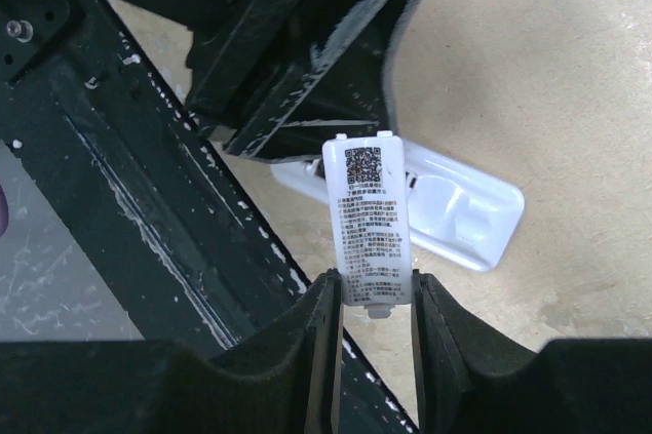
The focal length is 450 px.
**Question:** How wide is the white battery cover where the fingers would close on it in centimetres? Roughly is fine.
**Answer:** 2 cm

**Question:** What's the depth to the white battery cover?
A. 19 cm
B. 14 cm
**Answer:** B. 14 cm

